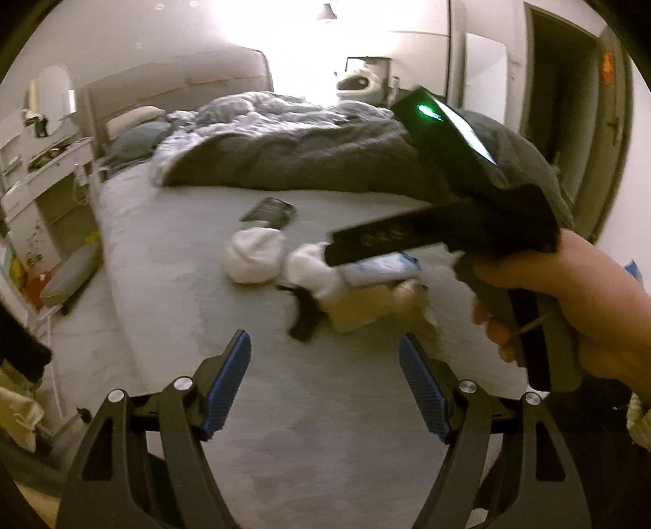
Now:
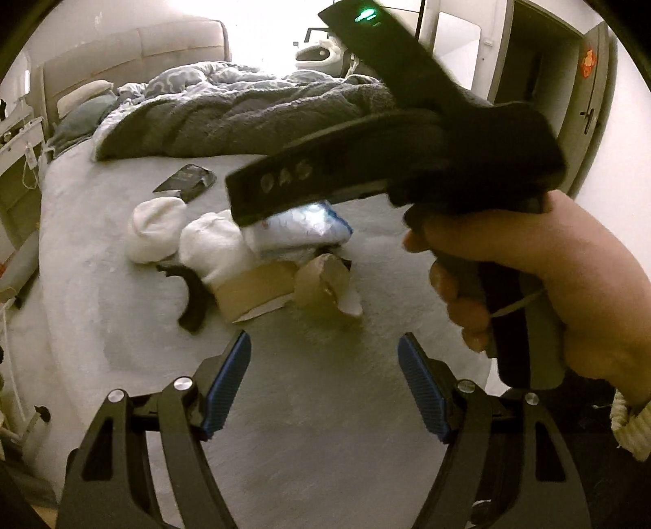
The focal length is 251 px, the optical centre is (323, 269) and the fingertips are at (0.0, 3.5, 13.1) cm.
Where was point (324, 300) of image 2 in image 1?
[410, 315]
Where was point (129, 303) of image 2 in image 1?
[234, 316]
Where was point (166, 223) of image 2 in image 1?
[269, 250]
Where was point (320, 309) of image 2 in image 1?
[408, 321]
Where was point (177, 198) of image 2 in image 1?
[275, 229]
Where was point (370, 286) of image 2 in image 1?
[440, 304]
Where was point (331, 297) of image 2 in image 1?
[415, 312]
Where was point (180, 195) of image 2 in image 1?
[271, 226]
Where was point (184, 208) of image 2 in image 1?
[283, 238]
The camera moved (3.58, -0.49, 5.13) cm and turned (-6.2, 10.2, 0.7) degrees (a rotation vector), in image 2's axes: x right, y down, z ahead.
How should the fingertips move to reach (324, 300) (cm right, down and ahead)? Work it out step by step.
Same point in image 1: (410, 315)
Lens distortion: too large to triangulate
Depth: about 13.4 cm
Right of the camera = (x - centre x) * depth / focal length = (324 - 323) * 13.4 / 251 = 0.1 cm
Down from the camera = (y - centre y) * depth / focal length = (300 - 269) * 13.4 / 251 = 1.7 cm
Offset = (right, down, depth) - fingertips = (0.1, 1.7, 13.4) - (0.0, 3.5, 13.1) = (0.1, -1.8, 0.3) cm
Between the fingers? maybe
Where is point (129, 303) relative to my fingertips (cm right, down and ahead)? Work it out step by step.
Same point in image 1: (234, 316)
Lens distortion: too large to triangulate
Depth: about 15.6 cm
Right of the camera: about -15.7 cm
Down from the camera: about 2.8 cm
Offset = (right, down, depth) - fingertips = (-15.7, 2.8, 15.6) - (0.0, 3.5, 13.1) = (-15.7, -0.7, 2.5) cm
Between the fingers? no
